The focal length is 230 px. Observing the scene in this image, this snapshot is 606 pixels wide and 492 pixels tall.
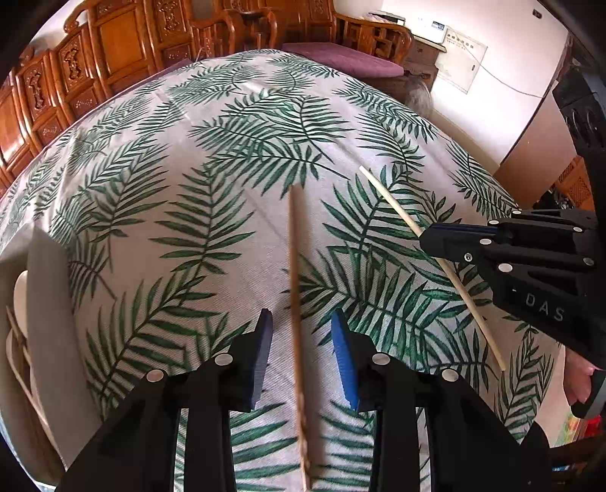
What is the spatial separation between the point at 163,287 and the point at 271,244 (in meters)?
0.079

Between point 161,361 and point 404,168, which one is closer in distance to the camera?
point 161,361

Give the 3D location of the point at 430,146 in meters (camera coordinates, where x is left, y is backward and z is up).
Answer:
(-0.156, -0.231, 0.137)

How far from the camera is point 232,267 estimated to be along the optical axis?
5.62 inches

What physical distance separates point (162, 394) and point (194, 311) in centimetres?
7.5

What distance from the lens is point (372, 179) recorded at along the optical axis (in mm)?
186

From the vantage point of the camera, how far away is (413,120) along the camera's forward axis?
261 millimetres

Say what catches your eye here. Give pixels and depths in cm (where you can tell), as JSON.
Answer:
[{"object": "leaf-print cloth", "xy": [212, 158], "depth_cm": 18.8}, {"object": "white spoon", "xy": [21, 293]}]

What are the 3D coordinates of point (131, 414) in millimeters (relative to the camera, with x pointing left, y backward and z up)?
(54, -45, -49)

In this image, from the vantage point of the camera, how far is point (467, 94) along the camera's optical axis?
0.923 meters

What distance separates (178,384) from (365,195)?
177 mm

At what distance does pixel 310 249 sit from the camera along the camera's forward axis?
153mm

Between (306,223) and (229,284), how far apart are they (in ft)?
0.220

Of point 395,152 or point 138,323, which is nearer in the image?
point 138,323

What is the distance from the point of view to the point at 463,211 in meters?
0.184

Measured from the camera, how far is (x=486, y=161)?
1084 mm

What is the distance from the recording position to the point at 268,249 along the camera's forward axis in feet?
0.493

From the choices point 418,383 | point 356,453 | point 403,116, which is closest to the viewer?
point 418,383
